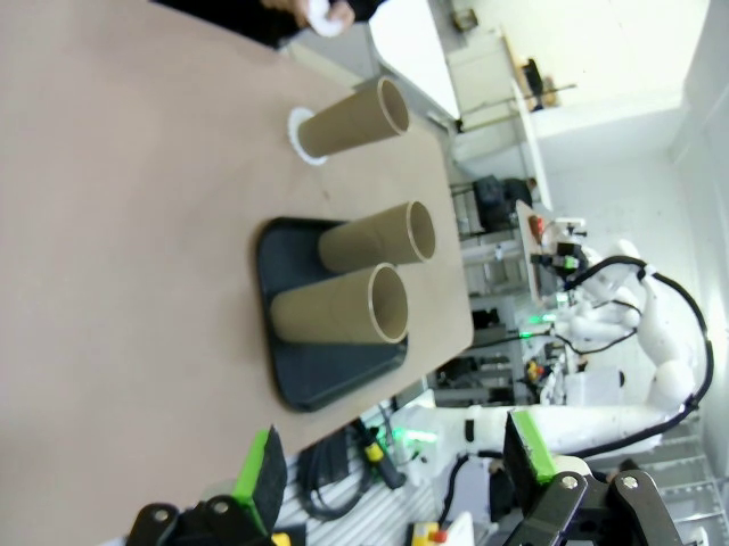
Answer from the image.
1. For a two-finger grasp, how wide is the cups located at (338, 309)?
0.073 m.
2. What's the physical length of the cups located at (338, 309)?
0.167 m.
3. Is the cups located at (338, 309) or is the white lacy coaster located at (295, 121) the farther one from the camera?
The white lacy coaster.
